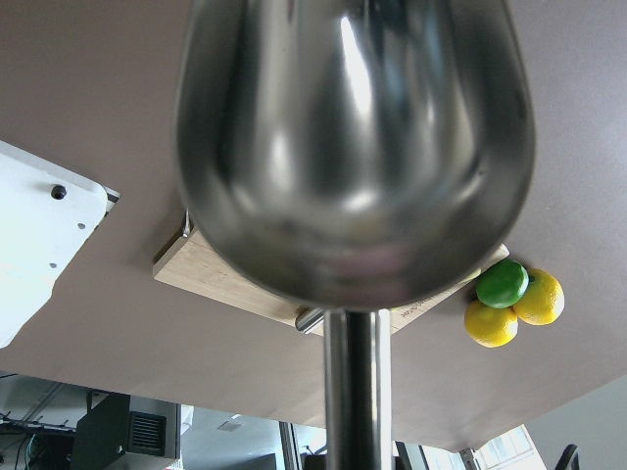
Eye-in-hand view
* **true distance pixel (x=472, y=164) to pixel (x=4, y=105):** 35 cm
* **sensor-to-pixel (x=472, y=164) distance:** 8 cm
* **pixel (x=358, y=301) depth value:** 8 cm
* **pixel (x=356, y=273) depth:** 7 cm
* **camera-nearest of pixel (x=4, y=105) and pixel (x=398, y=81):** pixel (x=398, y=81)
